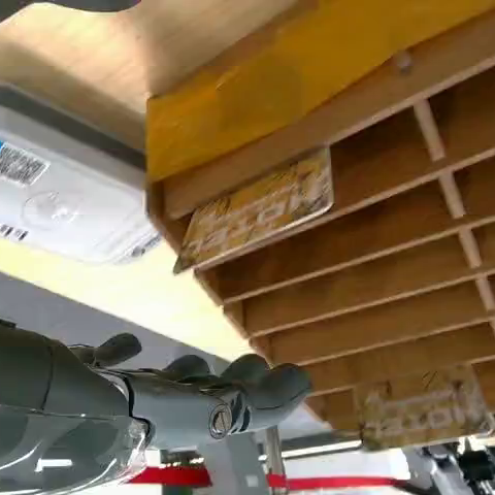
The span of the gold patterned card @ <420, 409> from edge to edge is 3.1 centimeters.
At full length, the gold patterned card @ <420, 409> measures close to 5.4 centimeters.
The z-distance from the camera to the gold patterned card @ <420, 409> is 20.4 centimeters.
